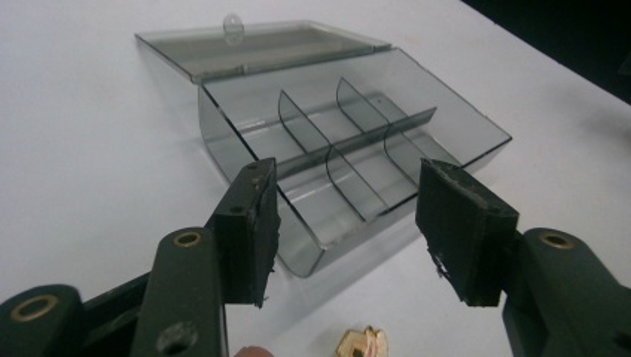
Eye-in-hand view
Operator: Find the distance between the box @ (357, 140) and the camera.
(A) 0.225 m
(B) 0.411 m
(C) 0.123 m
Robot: (A) 0.225 m
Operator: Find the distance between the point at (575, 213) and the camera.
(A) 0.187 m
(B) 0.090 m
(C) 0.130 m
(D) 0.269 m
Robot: (D) 0.269 m
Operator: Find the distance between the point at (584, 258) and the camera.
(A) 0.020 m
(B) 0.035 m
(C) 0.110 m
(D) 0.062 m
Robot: (D) 0.062 m
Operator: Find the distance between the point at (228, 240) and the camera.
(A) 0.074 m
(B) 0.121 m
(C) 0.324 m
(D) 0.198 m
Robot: (A) 0.074 m
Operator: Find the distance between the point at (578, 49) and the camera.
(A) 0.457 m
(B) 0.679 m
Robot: (B) 0.679 m
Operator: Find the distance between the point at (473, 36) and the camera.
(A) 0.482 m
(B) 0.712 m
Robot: (A) 0.482 m
